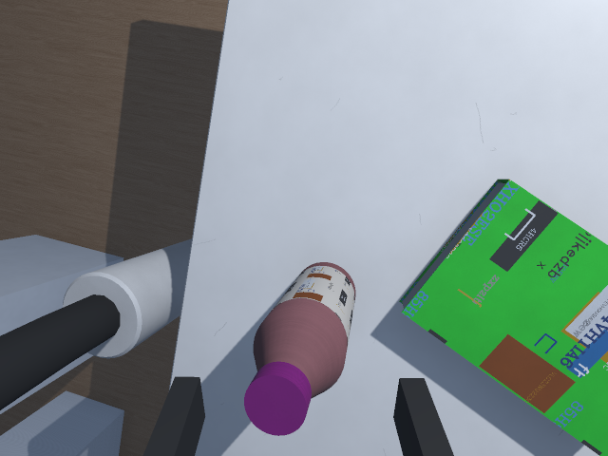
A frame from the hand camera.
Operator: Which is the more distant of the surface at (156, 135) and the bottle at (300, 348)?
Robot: The surface at (156, 135) is farther.
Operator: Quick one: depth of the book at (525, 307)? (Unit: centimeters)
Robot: About 28.5 cm.
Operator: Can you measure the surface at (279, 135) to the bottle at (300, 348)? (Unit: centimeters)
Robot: 20.1 cm
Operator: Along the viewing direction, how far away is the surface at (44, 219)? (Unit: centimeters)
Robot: Depth: 150.8 cm.
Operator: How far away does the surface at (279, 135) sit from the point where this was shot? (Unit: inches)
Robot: Around 13.0 in.
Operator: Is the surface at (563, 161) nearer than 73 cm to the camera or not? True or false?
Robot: true
